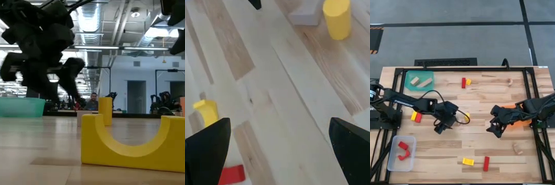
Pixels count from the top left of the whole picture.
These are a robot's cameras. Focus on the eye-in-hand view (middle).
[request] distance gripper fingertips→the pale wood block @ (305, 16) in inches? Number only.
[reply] 8.2
